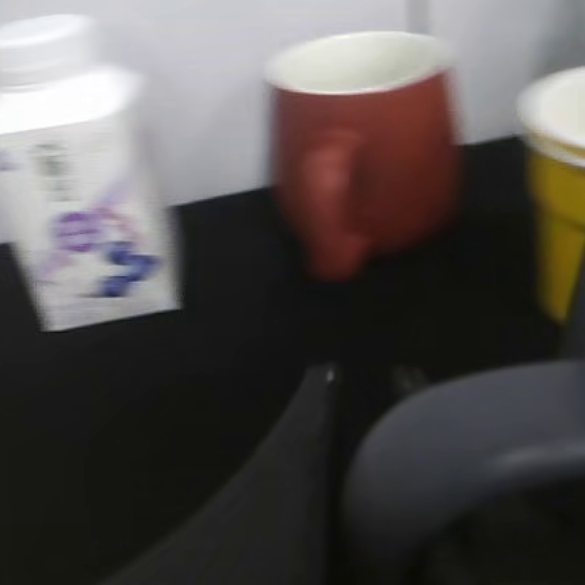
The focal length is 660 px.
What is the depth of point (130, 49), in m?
0.317
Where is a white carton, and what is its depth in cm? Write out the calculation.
Location: (71, 180)
Opposite edges: (35, 18), (104, 321)
Size in pixels = √((104 - 35)² + (321 - 18)²) = 311 px
True size ≈ 12.4 cm
Distance = focal length × true size / size in pixels = 660 × 12.4 / 311 = 26.3 cm
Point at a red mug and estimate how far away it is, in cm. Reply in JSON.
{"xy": [363, 146], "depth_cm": 26.2}
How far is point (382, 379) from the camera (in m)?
0.237
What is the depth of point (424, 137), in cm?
27.2
